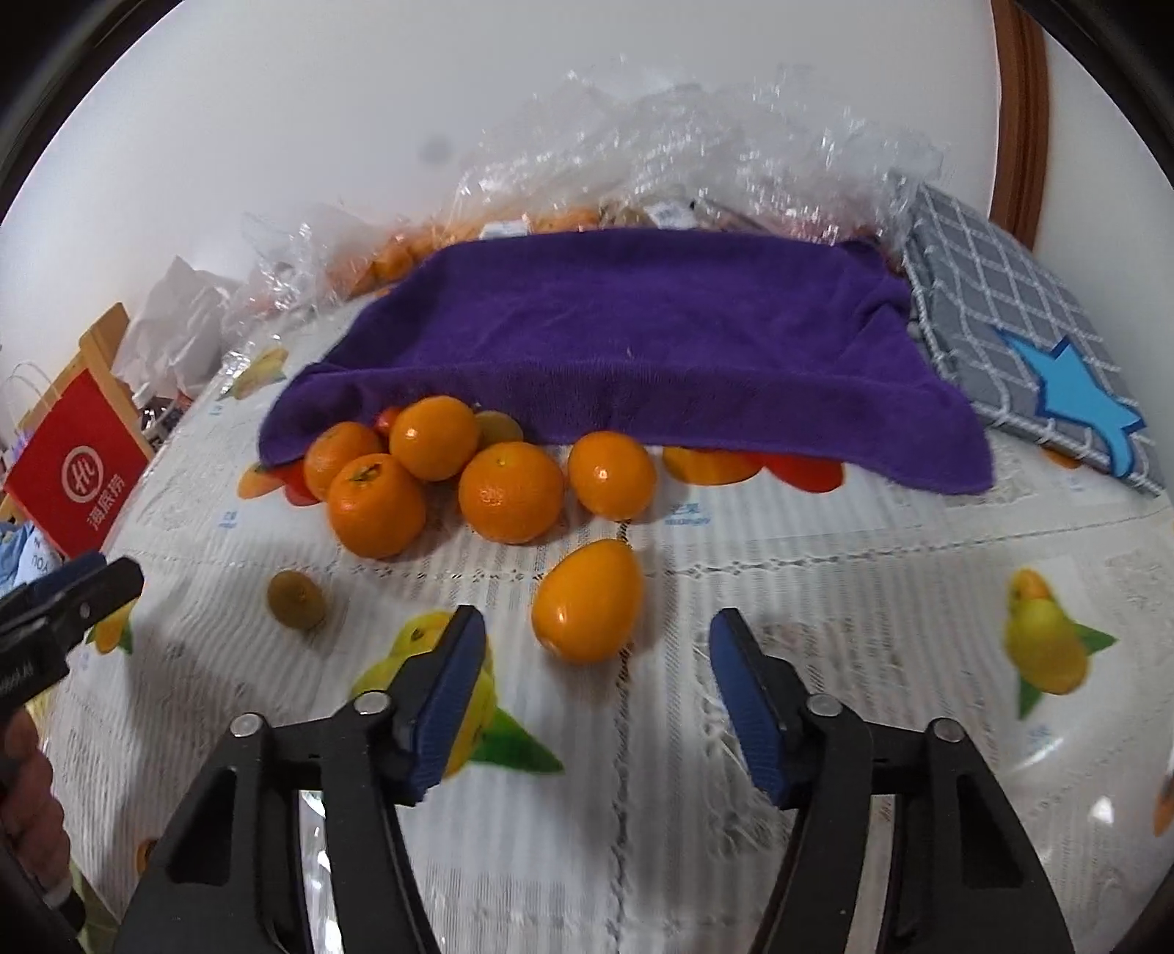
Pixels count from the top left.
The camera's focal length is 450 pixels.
1. After a horizontal flip of the picture, would the oval orange fruit at column 587, row 601 sit further to the left or right than the small brown fruit at column 296, row 601?
left
2. Suppose someone mistakenly exchanged the positions of the oval orange fruit at column 587, row 601 and the small brown fruit at column 296, row 601. Would the oval orange fruit at column 587, row 601 end up on the left or right of the small brown fruit at column 296, row 601 from this camera's view?
left
